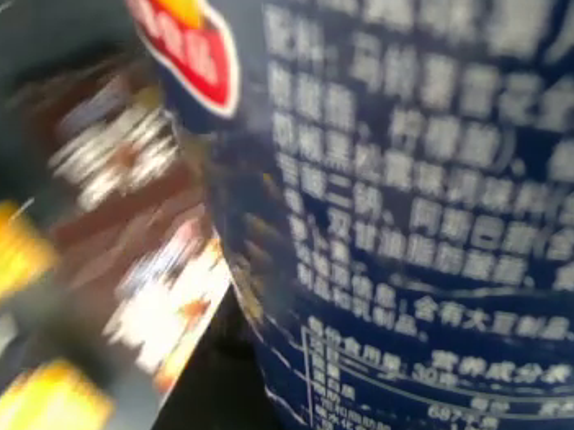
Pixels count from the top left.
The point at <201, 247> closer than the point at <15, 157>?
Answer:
yes
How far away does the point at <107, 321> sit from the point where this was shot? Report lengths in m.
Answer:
about 0.28 m
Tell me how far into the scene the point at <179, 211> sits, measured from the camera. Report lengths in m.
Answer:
about 0.27 m
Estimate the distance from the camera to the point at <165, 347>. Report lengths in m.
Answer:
about 0.32 m
